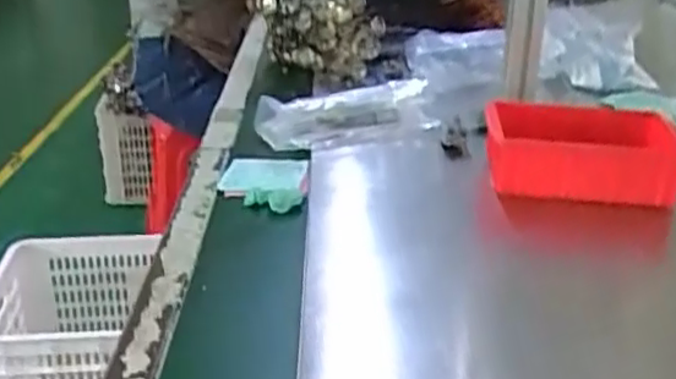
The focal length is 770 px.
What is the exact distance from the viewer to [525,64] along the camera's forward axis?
105.2cm

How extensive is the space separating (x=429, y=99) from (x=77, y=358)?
2.688 feet

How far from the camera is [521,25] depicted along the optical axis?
3.283 feet

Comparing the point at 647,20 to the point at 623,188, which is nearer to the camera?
the point at 623,188

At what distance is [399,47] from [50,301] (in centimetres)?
102.9

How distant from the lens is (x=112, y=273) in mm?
1782

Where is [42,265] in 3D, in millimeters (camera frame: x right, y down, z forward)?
(-676, 175, 1771)

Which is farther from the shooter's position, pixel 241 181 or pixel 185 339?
pixel 241 181

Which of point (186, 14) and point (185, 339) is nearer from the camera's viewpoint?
point (185, 339)

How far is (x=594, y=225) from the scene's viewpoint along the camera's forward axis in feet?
2.699

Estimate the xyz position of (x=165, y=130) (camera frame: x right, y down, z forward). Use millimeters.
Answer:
(-474, -164, 2135)

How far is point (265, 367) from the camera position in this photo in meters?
0.739

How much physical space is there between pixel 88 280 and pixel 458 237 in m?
1.169

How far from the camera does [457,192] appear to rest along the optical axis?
0.891 m

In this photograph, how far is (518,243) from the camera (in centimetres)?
85.7

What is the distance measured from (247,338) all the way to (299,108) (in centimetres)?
37.0

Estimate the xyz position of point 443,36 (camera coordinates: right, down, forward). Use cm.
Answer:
(17.2, -25.0, 125.8)

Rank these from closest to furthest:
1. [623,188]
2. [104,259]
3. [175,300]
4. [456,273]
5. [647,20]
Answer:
[175,300] → [623,188] → [456,273] → [647,20] → [104,259]

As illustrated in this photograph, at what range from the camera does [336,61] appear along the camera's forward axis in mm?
1267

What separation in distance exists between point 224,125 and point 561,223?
0.457 m

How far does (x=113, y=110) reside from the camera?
265.5cm

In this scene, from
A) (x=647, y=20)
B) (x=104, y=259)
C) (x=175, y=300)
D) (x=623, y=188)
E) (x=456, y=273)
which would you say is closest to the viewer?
(x=175, y=300)

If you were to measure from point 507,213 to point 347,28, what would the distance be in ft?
1.841
